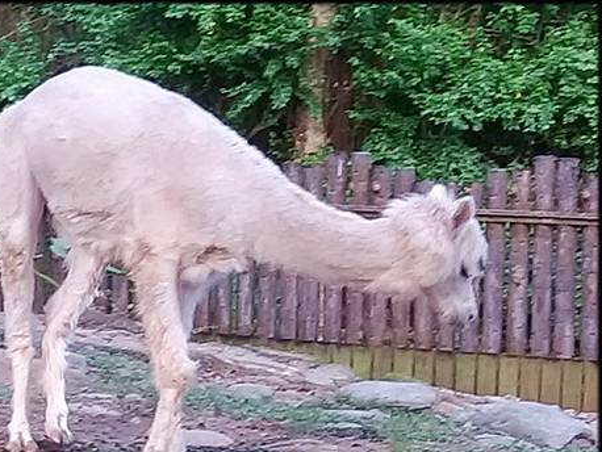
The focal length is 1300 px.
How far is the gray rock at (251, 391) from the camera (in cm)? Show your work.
Opposite edges: (229, 390), (274, 392)
Physical size ≈ 27.1 cm
Size in the image = √((274 − 229)² + (392 − 390)²) = 45 px
Depth = focal length × physical size / size in the image = 1300 × 27.1 / 45 = 782.9 cm
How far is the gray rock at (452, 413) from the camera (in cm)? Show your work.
Opposite edges: (431, 407), (471, 415)
Physical size ≈ 23.9 cm
Size in the image = √((471 − 431)² + (415 − 407)²) = 41 px
Depth = focal length × physical size / size in the image = 1300 × 23.9 / 41 = 757.8 cm
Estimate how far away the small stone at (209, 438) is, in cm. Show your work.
Opposite edges: (184, 440), (233, 440)
Physical size ≈ 23.8 cm
Size in the image = 233 − 184 = 49 px
Depth = focal length × physical size / size in the image = 1300 × 23.8 / 49 = 631.4 cm
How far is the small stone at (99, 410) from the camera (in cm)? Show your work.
Opposite edges: (70, 409), (121, 412)
Physical size ≈ 27.2 cm
Size in the image = √((121 − 70)² + (412 − 409)²) = 51 px
Depth = focal length × physical size / size in the image = 1300 × 27.2 / 51 = 693.3 cm
